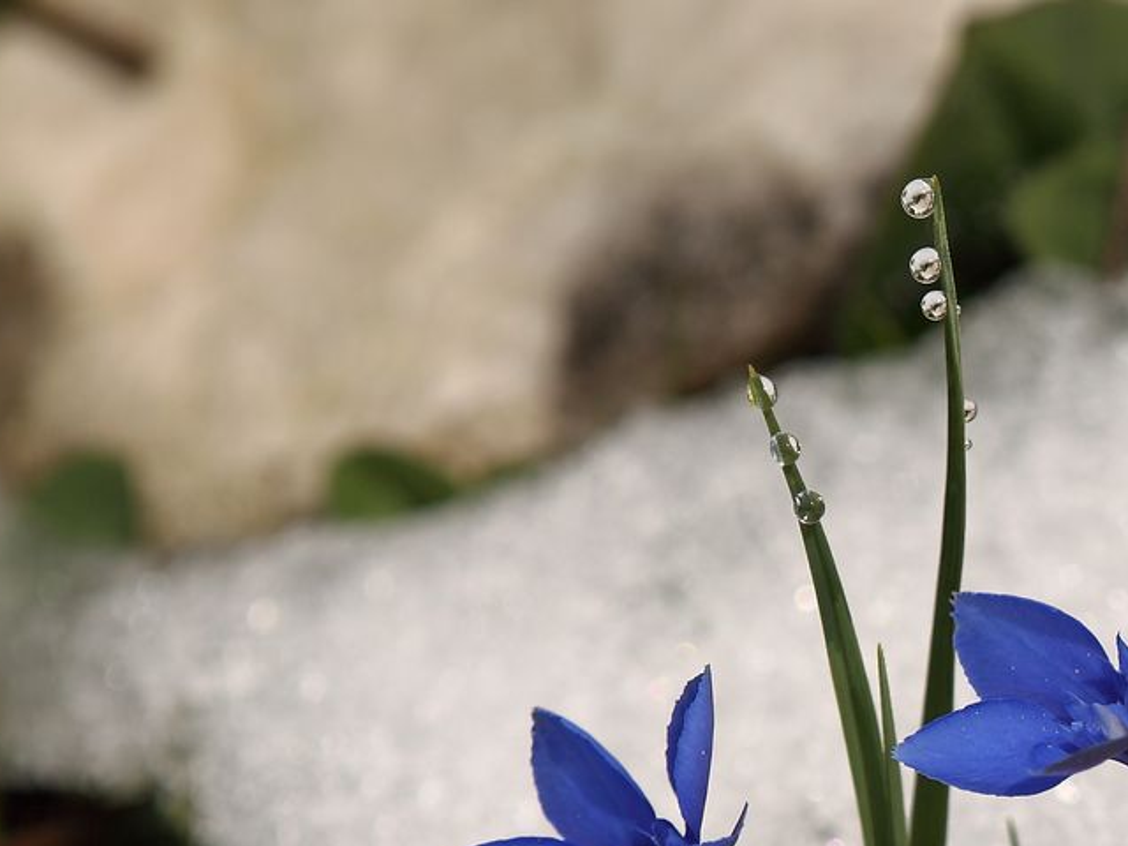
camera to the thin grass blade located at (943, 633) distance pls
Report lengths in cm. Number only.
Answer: 20.5
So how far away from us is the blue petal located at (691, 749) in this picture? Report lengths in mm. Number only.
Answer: 188
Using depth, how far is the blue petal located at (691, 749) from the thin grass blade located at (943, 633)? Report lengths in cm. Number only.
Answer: 2.6
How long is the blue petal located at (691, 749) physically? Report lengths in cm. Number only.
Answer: 1.1
